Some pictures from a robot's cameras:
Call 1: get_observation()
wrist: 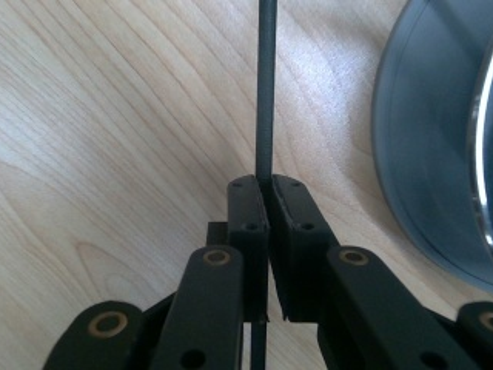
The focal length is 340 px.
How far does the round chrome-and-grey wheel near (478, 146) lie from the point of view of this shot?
87 mm.
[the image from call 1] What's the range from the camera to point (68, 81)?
133 mm.
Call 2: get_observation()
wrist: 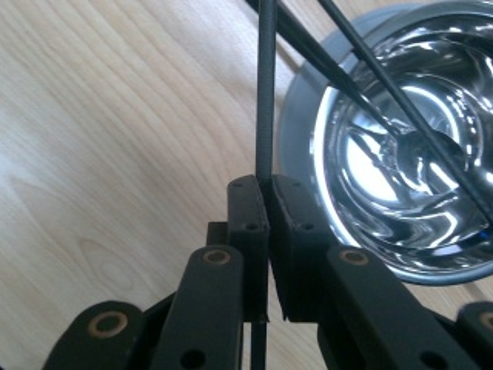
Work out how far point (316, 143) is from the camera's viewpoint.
158 mm.
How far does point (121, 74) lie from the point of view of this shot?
195 mm.
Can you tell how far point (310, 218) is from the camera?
82 mm.
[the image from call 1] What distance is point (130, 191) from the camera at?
142 mm.
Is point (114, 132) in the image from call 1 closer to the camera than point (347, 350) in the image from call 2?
Nope.
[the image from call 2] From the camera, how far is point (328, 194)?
162 mm.
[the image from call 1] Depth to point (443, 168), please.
135 mm.
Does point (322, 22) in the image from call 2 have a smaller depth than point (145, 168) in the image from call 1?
Nope.
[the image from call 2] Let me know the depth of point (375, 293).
61 mm.
